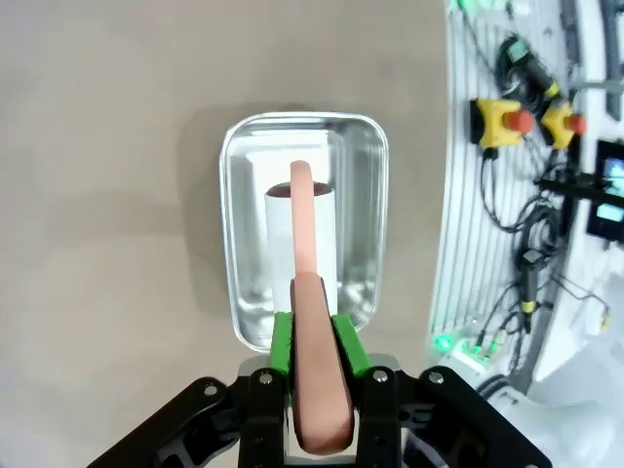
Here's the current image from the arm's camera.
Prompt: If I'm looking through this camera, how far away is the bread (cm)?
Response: Can't see any bread.

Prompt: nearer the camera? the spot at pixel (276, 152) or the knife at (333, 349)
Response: Knife not found.

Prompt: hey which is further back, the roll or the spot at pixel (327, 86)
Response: spot at pixel (327, 86)

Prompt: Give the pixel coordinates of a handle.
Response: (304, 225)

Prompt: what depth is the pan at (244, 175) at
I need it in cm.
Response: 28.9

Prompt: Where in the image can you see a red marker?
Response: Not visible.

